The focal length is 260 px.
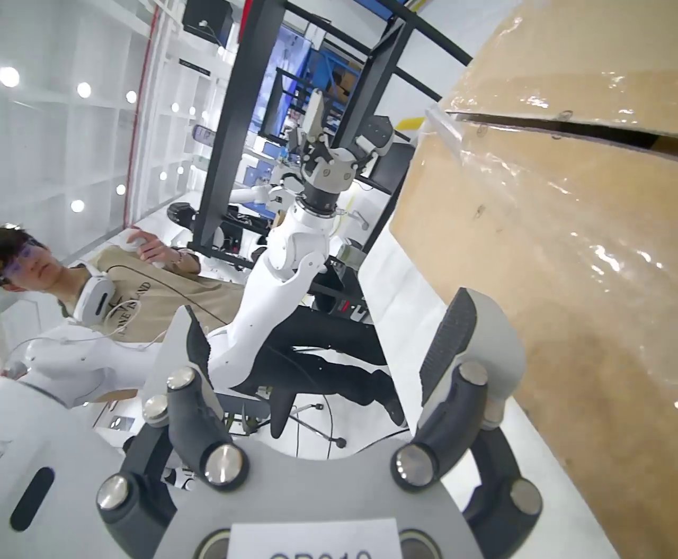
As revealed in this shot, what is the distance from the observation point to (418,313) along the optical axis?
1.453 ft

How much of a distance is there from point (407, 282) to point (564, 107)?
389 mm

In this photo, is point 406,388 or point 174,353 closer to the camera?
point 174,353

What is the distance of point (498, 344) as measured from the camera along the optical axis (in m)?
0.069

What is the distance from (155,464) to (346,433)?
5.214 feet

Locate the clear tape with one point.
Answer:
(610, 257)

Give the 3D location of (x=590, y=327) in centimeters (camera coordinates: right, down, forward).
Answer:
(10.5, 2.1, 9.6)

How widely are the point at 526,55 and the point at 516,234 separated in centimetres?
14.8

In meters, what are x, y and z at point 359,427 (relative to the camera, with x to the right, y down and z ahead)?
(0.153, 0.801, 1.333)

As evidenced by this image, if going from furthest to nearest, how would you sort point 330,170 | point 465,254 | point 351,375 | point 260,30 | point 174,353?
point 351,375 > point 260,30 > point 330,170 > point 465,254 > point 174,353

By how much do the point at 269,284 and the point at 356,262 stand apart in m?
0.638

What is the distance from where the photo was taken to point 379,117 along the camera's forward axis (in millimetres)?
360

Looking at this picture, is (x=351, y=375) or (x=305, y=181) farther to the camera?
(x=351, y=375)

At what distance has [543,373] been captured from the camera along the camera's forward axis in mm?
110

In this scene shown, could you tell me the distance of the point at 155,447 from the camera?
6.8 cm

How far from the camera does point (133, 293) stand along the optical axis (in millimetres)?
789

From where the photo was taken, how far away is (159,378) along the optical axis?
0.266 ft

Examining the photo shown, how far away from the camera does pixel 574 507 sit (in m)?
0.184
